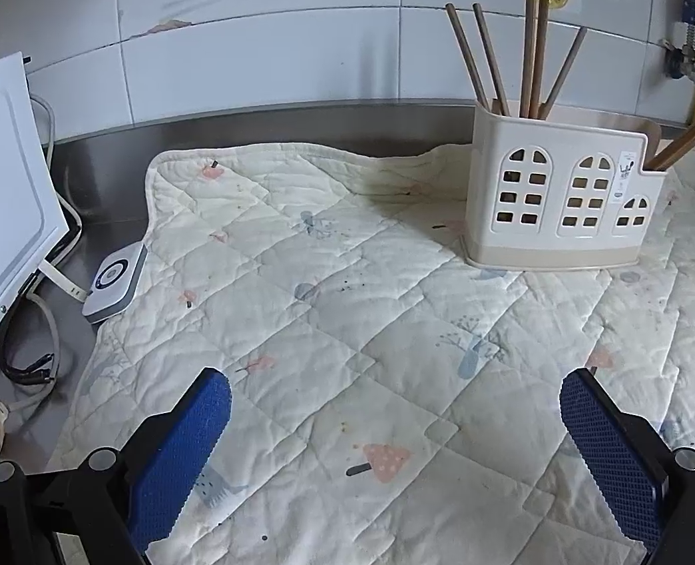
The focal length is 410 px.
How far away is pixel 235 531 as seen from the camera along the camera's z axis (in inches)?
7.54

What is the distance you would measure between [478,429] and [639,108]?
491 millimetres

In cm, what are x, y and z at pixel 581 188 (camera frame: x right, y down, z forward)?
(19.8, -7.9, 30.2)

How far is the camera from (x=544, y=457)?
213 mm

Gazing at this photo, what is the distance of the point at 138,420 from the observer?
24.8 centimetres

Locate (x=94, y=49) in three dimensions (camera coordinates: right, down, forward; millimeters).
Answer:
(-323, -274, 374)

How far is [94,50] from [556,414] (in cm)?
60.1

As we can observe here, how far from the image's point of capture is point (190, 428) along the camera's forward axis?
9.3 cm

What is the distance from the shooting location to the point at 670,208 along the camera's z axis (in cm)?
43.6

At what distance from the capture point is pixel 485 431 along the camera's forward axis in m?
0.234

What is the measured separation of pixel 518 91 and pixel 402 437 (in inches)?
16.05

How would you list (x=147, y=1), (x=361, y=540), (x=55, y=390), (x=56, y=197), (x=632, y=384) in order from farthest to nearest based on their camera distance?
(x=56, y=197)
(x=147, y=1)
(x=55, y=390)
(x=632, y=384)
(x=361, y=540)

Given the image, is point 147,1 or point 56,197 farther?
point 56,197

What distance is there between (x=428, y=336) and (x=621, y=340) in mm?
161

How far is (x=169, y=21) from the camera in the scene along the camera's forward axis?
0.366 meters

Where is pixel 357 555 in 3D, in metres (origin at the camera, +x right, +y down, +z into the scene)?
(0.001, 0.143, 0.180)

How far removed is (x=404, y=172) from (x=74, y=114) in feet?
1.450

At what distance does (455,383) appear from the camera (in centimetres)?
26.5

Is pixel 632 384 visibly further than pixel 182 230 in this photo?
No

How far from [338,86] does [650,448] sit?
17.64 inches

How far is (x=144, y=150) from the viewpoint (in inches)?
17.65

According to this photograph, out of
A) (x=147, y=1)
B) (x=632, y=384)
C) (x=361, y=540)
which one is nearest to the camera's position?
(x=361, y=540)
